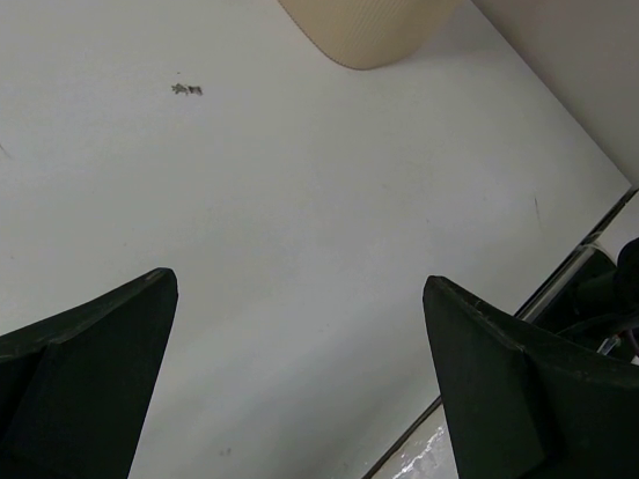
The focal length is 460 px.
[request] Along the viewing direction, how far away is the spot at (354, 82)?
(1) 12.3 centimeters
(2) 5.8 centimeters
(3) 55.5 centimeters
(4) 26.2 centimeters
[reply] 3
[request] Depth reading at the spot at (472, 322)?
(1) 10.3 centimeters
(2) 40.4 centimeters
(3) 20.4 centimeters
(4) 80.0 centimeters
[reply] 1
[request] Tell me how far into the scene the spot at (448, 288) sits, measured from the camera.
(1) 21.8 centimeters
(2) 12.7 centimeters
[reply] 2
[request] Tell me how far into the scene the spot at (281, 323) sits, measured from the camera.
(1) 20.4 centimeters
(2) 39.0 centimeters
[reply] 2
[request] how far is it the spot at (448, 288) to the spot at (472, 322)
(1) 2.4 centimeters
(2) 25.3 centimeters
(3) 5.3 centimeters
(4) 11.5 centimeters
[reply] 1
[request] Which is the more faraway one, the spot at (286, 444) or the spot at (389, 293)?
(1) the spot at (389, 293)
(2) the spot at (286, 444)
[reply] 1
